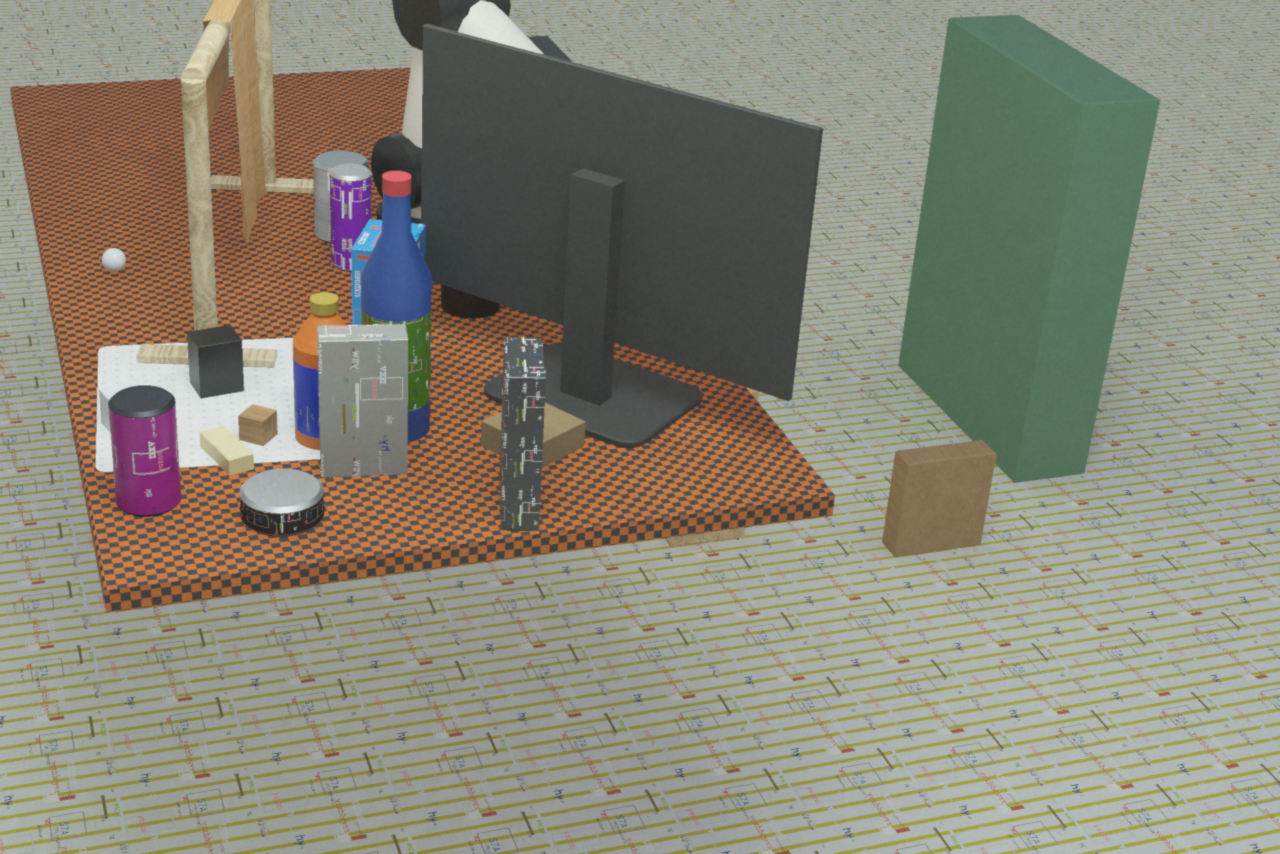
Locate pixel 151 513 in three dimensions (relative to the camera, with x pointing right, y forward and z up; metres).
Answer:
(-0.498, 1.940, -0.088)

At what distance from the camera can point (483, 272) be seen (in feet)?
7.379

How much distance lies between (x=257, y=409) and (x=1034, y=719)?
1.563 metres

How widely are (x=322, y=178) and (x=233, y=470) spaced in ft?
2.068

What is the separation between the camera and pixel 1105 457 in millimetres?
3921

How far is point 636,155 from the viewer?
206.7 cm

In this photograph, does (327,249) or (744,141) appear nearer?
(744,141)

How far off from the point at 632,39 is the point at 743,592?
3.221m

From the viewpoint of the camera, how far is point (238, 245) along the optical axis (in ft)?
8.369

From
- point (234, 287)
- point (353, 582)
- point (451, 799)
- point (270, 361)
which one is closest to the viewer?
point (270, 361)

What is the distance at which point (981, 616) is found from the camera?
337.7cm

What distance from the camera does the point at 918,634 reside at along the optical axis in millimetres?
3315

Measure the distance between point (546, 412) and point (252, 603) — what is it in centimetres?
131.2

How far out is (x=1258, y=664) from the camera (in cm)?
330.1

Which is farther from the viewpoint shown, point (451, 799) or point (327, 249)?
point (451, 799)

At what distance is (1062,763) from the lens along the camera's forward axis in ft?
9.921

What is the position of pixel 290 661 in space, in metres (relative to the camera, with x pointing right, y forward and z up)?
(-0.574, 3.130, -0.385)
